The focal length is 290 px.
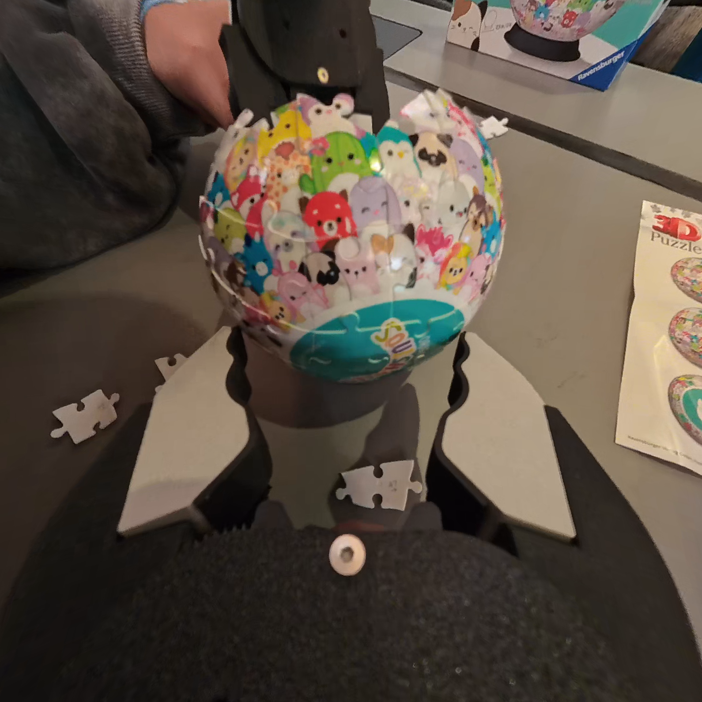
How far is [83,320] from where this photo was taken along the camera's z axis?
0.700 feet

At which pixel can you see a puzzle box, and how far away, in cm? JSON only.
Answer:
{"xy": [551, 34], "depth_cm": 29.9}

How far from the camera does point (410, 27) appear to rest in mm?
379

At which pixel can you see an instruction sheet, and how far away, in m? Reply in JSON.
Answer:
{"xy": [661, 342], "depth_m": 0.190}

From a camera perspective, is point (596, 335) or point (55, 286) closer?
point (596, 335)

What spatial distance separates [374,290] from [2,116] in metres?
0.256

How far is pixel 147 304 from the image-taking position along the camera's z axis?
218 mm

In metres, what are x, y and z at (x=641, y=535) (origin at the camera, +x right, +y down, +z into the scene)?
(0.055, 0.035, 0.056)

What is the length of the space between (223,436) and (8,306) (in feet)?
0.898

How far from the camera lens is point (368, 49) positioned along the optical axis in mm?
157

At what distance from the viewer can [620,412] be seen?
173mm

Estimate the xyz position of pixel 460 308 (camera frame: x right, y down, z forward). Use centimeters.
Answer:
(3.6, -1.4, 9.7)

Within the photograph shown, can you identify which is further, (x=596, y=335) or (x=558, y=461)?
(x=596, y=335)

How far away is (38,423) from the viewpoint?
18.3 cm

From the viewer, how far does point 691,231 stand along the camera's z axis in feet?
0.740

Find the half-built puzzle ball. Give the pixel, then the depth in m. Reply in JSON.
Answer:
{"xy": [353, 235], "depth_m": 0.077}

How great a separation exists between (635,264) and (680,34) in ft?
8.949

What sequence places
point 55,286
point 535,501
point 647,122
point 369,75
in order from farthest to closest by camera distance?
1. point 647,122
2. point 55,286
3. point 369,75
4. point 535,501

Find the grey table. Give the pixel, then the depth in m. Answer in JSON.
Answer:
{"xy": [562, 235], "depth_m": 0.230}

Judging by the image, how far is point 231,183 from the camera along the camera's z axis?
0.084 m

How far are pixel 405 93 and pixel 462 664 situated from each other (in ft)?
1.399
